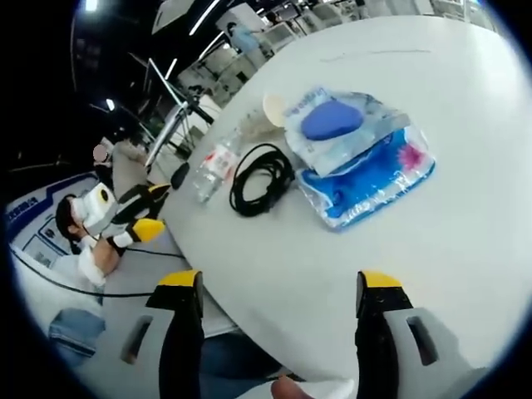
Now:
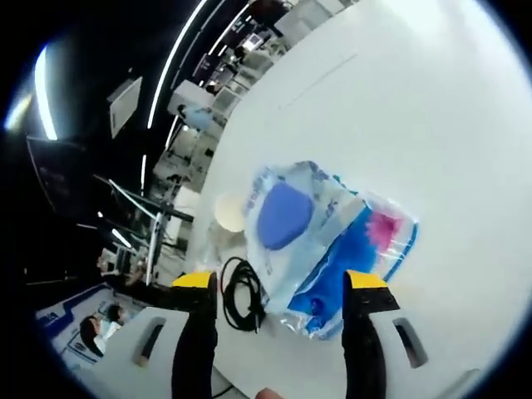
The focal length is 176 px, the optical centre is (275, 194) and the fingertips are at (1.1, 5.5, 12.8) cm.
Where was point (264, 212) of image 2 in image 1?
[312, 115]
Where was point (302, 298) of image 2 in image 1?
[329, 183]
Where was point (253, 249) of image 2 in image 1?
[293, 137]
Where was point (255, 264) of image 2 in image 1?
[295, 145]
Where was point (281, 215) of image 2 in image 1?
[331, 118]
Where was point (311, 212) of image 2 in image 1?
[362, 120]
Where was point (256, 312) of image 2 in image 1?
[273, 193]
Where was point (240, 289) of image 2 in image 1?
[256, 177]
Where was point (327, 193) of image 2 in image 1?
[381, 110]
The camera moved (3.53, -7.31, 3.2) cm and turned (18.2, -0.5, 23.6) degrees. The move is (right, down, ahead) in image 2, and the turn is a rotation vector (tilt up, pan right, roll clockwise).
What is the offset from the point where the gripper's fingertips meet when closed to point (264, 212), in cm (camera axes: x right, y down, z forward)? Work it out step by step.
Match in image 1: (312, 115)
Lens distortion: too large to triangulate
Depth ≈ 22.6 cm
Right of the camera = (x - centre x) * depth / focal length = (264 - 275) * 22.6 / 176 = -1.4 cm
Down from the camera = (y - centre y) * depth / focal length = (212 - 194) * 22.6 / 176 = 2.3 cm
Offset = (right, down, depth) - fingertips = (-1.4, 2.3, 22.6) - (1.1, 5.5, 12.8) = (-2.5, -3.2, 9.8) cm
Would the fingertips close on that exact spot? no
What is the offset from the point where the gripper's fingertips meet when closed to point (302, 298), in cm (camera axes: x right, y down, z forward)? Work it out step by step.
Match in image 1: (329, 183)
Lens distortion: too large to triangulate
Depth ≈ 14.4 cm
Right of the camera ≈ 2.5 cm
Down from the camera ≈ 9.9 cm
Offset = (right, down, depth) - fingertips = (2.5, 9.9, 14.4) - (1.1, 5.5, 12.8) = (1.4, 4.4, 1.6) cm
Would the fingertips close on that exact spot? no
